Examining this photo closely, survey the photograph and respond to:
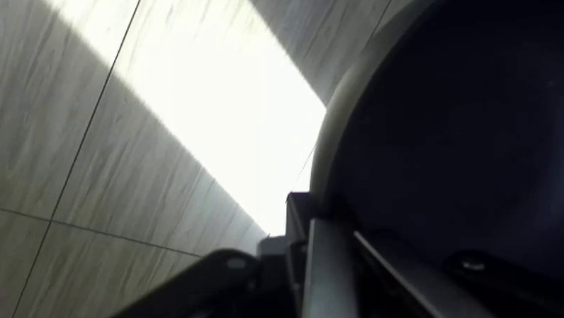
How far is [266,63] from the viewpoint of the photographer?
6.568ft

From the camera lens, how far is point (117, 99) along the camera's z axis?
1879mm

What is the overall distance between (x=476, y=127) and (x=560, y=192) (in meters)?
0.051

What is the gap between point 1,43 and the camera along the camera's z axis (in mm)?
1669

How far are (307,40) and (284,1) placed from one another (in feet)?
0.586

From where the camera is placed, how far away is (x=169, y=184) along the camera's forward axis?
2.094 meters

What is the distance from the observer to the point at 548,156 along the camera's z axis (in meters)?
0.231

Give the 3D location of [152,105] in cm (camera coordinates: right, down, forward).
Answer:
(-49.1, -20.4, 193.1)

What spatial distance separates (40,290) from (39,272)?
0.096 metres

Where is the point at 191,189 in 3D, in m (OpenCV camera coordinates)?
(-0.377, 0.128, 2.136)

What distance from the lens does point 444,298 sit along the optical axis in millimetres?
103

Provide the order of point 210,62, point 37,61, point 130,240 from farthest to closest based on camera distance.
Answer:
point 130,240 → point 210,62 → point 37,61

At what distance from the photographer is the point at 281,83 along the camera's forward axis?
2.056m

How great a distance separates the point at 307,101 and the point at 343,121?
1986mm

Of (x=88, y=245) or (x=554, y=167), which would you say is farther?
(x=88, y=245)

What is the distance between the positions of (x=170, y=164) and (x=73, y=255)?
568mm

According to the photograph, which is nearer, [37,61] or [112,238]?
[37,61]

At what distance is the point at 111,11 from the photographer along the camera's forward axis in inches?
68.73

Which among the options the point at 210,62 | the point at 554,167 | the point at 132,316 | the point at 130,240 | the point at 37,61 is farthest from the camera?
the point at 130,240

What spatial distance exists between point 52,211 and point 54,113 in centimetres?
41.3

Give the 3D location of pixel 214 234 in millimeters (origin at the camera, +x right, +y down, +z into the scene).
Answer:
(-299, 331, 2263)

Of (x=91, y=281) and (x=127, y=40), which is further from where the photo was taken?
(x=91, y=281)

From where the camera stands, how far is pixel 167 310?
9.9 centimetres
